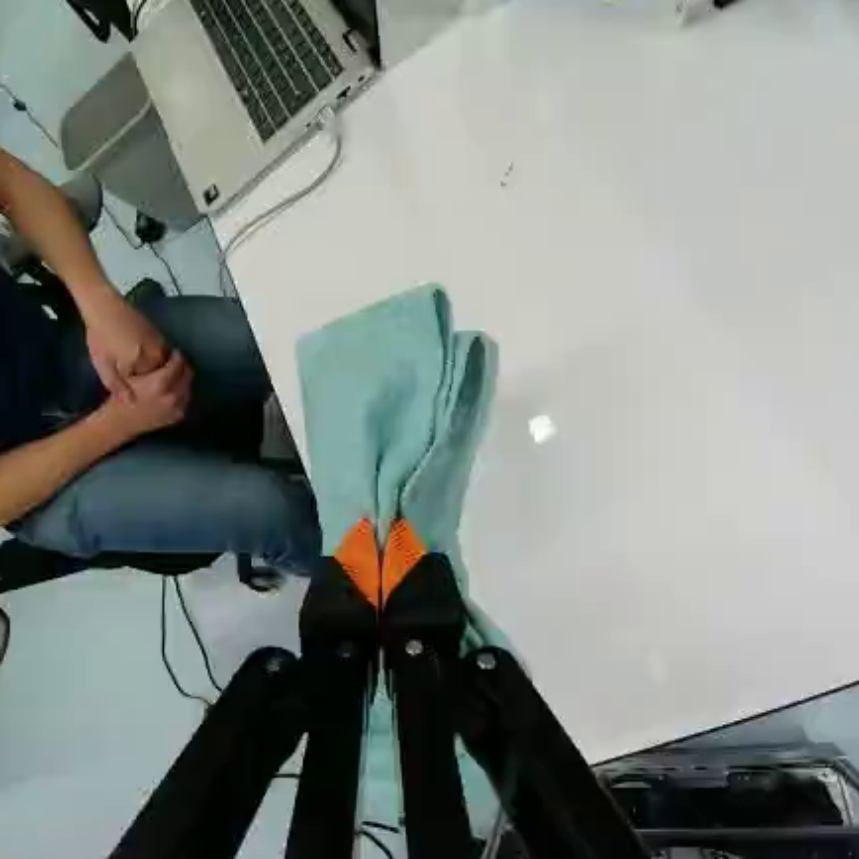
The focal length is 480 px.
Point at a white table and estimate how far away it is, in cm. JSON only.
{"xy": [717, 343], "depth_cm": 30.8}
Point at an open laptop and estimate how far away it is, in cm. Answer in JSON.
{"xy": [246, 64], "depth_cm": 50.0}
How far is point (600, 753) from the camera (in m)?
0.30
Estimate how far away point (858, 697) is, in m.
0.82
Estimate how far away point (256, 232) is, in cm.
48.1
